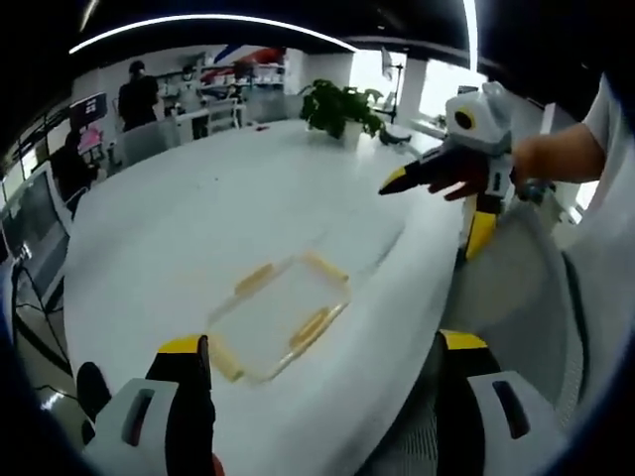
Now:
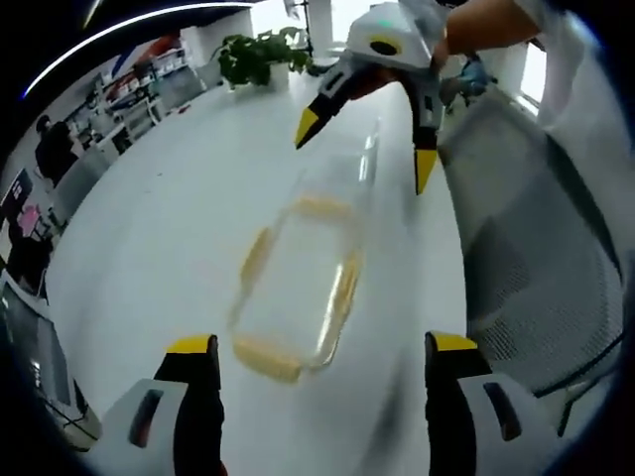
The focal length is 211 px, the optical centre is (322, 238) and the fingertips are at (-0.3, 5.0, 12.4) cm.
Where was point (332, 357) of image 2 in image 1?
[270, 379]
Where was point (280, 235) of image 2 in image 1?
[282, 274]
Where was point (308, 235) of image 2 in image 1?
[301, 284]
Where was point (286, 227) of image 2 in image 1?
[290, 270]
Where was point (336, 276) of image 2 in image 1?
[302, 324]
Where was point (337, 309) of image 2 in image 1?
[291, 347]
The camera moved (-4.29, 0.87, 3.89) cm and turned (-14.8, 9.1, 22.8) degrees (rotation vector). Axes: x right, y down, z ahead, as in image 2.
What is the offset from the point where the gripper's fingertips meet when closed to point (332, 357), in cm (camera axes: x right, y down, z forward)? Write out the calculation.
In image 1: (270, 379)
Lens distortion: large, but it mostly cancels out here
Without the rotation = (270, 379) rotated by (14.8, -9.1, -22.8) degrees = (287, 328)
Parallax in x = 287 − 332 = -45 px
Pixels from centre = 287 − 322 = -35 px
Depth = (focal length × move right − pixels from centre × move ahead) ÷ parallax = (211 × (-4.29) − (-35) × 3.89) ÷ (-45) = (-905.19 − (-136.15)) ÷ (-45) = -769.04 ÷ (-45) = 17.1 cm
Right of the camera ≈ 0.9 cm
Down from the camera ≈ 10.8 cm
Offset = (right, down, depth) − fingertips = (0.9, 10.8, 17.1) − (-0.3, 5.0, 12.4) = (1.2, 5.8, 4.7) cm
Between the fingers? no
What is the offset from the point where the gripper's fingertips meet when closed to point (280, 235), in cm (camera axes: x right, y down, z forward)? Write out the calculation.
In image 1: (282, 274)
Lens distortion: small
Without the rotation = (282, 274) rotated by (14.8, -9.1, -22.8) degrees = (255, 240)
Parallax in x = 255 − 280 = -25 px
Pixels from centre = 255 − 322 = -67 px
Depth = (focal length × move right − pixels from centre × move ahead) ÷ parallax = (211 × (-4.29) − (-67) × 3.89) ÷ (-25) = (-905.19 − (-260.63)) ÷ (-25) = -644.56 ÷ (-25) = 25.8 cm
Right of the camera ≈ -5.3 cm
Down from the camera ≈ -0.4 cm
Offset = (right, down, depth) − fingertips = (-5.3, -0.4, 25.8) − (-0.3, 5.0, 12.4) = (-5.0, -5.4, 13.4) cm
Between the fingers? no
